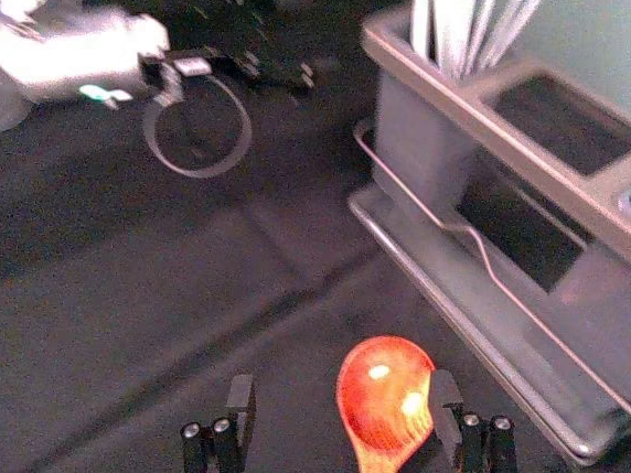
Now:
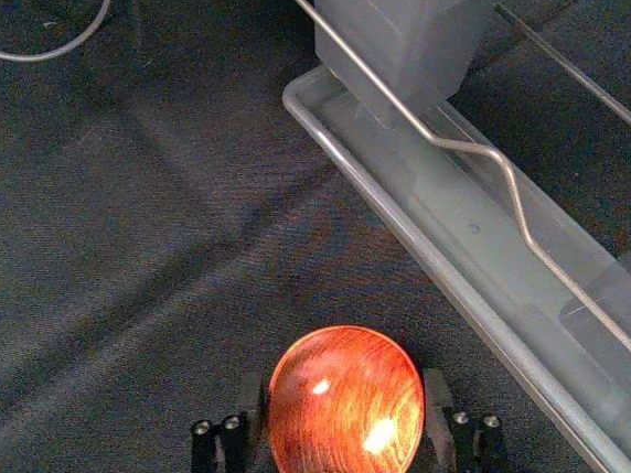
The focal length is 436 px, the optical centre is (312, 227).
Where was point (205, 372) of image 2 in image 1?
[296, 369]
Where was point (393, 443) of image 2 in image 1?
[419, 412]
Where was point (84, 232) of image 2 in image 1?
[219, 280]
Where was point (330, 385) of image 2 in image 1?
[379, 375]
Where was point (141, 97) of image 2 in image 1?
[255, 200]
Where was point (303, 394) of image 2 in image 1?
[362, 380]
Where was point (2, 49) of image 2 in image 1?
[169, 168]
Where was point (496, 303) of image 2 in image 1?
[486, 333]
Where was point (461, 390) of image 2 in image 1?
[465, 390]
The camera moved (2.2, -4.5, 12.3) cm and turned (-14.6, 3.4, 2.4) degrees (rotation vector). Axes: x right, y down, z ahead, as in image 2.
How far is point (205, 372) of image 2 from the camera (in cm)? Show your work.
Match in image 1: (296, 369)
Lens distortion: small
Corrected for the turn = (296, 369) rotated by (14.6, -3.4, -2.4) degrees = (275, 255)
Parallax in y = 255 − 372 = -117 px
Pixels from centre = 255 − 227 = 28 px
Depth = (focal length × move down − pixels from centre × move ahead) / parallax = (436 × (-4.5) − 28 × 12.3) / (-117) = (-1962 − 344.4) / (-117) = -2306.4 / (-117) = 19.7 cm
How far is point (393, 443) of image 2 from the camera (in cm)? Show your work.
Match in image 1: (419, 412)
Lens distortion: small
Corrected for the turn = (419, 412) rotated by (14.6, -3.4, -2.4) degrees = (390, 286)
Parallax in y = 286 − 443 = -157 px
Pixels from centre = 286 − 227 = 59 px
Depth = (focal length × move down − pixels from centre × move ahead) / parallax = (436 × (-4.5) − 59 × 12.3) / (-157) = (-1962 − 725.7) / (-157) = -2687.7 / (-157) = 17.1 cm
